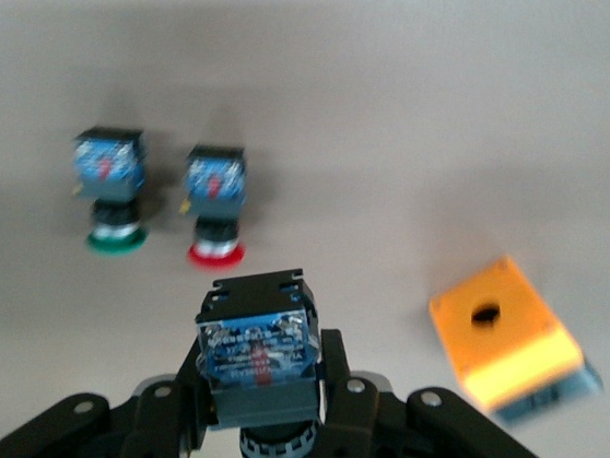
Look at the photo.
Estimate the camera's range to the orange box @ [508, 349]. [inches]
~10.5 inches
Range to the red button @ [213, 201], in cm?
~27.0 centimetres
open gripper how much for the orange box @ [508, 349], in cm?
~7.4 centimetres
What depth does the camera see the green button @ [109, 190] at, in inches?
~10.5 inches
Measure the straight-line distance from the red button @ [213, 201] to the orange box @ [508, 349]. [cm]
~21.0 centimetres
